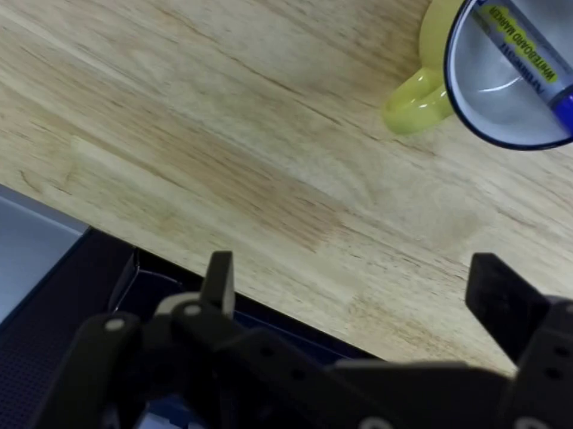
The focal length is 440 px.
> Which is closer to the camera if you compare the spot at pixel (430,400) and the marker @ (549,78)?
the spot at pixel (430,400)
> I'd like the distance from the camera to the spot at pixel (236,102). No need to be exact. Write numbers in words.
thirty-one centimetres
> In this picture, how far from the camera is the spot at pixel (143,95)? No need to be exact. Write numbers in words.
thirty-one centimetres
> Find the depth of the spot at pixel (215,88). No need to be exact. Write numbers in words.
thirty-one centimetres
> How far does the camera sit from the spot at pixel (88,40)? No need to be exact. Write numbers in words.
twenty-nine centimetres
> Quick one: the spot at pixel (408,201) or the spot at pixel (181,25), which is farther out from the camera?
the spot at pixel (408,201)
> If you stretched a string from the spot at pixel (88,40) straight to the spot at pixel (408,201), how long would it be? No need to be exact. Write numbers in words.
twenty-six centimetres
